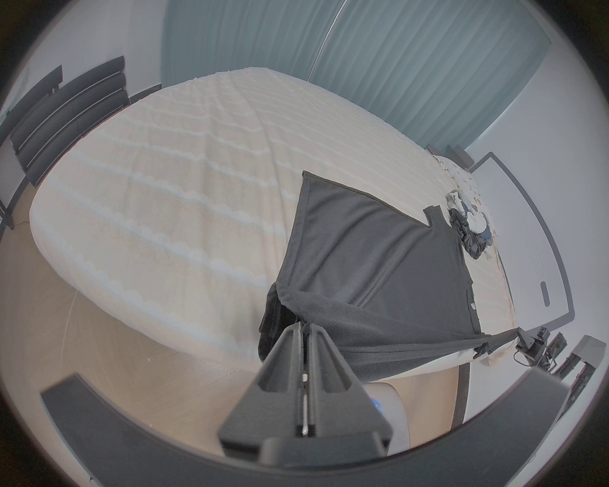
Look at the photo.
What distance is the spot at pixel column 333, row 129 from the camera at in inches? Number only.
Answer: 19.1
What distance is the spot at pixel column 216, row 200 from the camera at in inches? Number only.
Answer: 8.5
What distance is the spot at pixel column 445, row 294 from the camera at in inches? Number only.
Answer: 12.2
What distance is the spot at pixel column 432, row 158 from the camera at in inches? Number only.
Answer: 39.0
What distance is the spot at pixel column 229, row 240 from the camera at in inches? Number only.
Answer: 7.8
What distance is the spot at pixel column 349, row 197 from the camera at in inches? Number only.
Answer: 12.4
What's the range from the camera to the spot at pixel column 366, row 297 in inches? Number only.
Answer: 8.9
